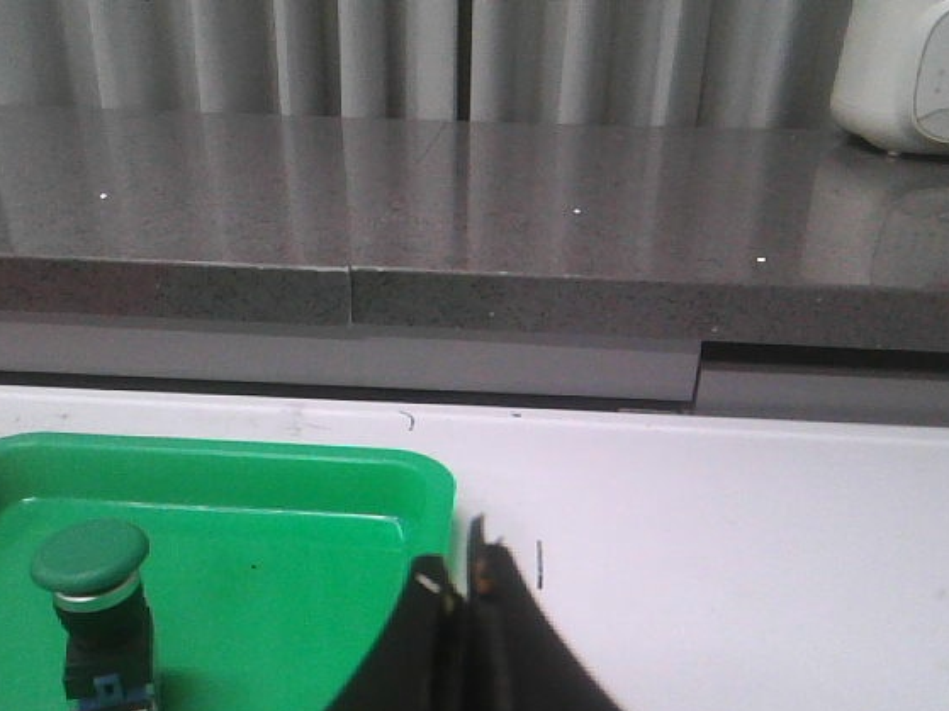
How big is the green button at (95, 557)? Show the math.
True span ≈ 3.6 cm
Endpoints: (34, 557), (145, 557)
Span in pixels = 145 − 34 = 111 px
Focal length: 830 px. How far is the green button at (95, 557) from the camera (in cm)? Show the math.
Depth = focal length × true span / span in pixels = 830 × 3.6 / 111 = 26.9 cm
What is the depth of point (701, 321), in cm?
51.2
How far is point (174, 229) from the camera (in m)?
0.582
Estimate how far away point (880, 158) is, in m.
0.872
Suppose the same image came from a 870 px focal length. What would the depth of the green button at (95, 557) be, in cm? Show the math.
Depth = focal length × true span / span in pixels = 870 × 3.6 / 111 = 28.2 cm
